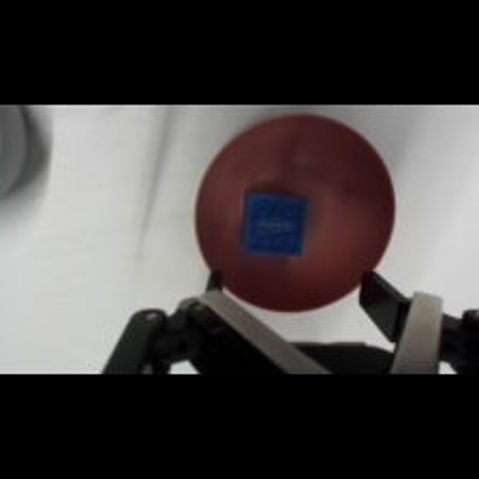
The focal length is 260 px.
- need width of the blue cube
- About 0.057 m.
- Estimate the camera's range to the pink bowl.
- I'd say 0.243 m.
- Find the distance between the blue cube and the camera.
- The blue cube sits about 0.254 m away.
